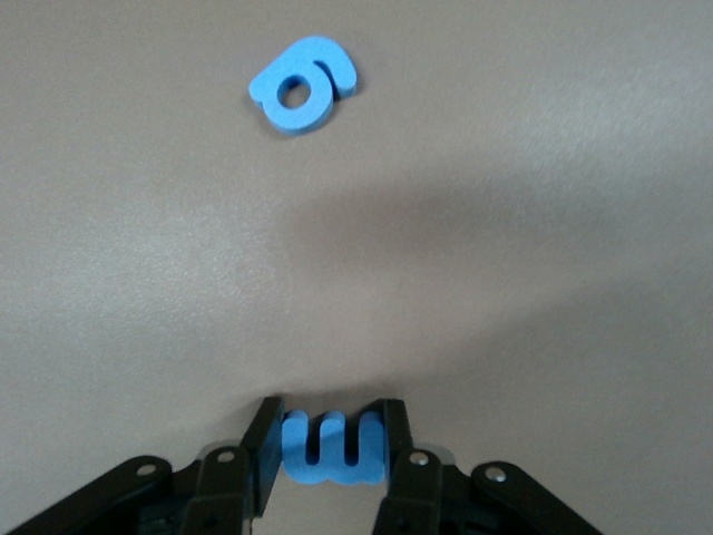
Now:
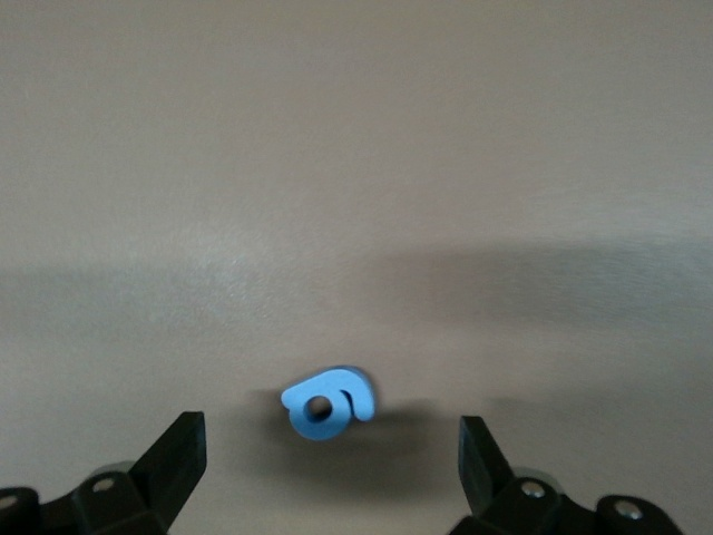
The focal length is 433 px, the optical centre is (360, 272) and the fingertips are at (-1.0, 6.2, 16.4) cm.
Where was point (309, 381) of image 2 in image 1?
[278, 60]
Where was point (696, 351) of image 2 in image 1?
out of view
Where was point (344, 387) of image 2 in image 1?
[318, 58]
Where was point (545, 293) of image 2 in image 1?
out of view
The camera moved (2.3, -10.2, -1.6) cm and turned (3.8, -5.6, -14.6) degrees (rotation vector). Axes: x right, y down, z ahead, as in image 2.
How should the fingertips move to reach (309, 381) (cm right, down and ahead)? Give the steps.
Match in image 1: (278, 60)
Lens distortion: small
Without the rotation = (278, 60) rotated by (-3.8, 5.6, 14.6) degrees = (373, 88)
Shift in y = 88 − 381 = -293 px
Pixels from centre = 88 − 272 = -184 px
Depth = (focal length × move down − pixels from centre × move ahead) / shift = (433 × (-10.2) − (-184) × (-1.6)) / (-293) = (-4416.6 − 294.4) / (-293) = -4711 / (-293) = 16.1 cm
Right of the camera = (x − centre x) × depth / focal length = (309 − 360) × 16.1 / 433 = -1.9 cm
Down from the camera = (y − centre y) × depth / focal length = (381 − 272) × 16.1 / 433 = 4.1 cm
Offset = (right, down, depth) − fingertips = (-1.9, 4.1, 16.1) − (-1.0, 6.2, 16.4) = (-0.9, -2.1, -0.3) cm
Is that point where the fingertips would close? no
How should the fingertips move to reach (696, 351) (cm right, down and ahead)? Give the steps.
Match in image 1: out of view, so can't triangulate
Depth by eye ≈ 15.9 cm
Right of the camera ≈ 12.5 cm
Down from the camera ≈ 2.9 cm
Offset = (right, down, depth) − fingertips = (12.5, 2.9, 15.9) − (-1.0, 6.2, 16.4) = (13.5, -3.3, -0.5) cm
Is that point where the fingertips would close? no
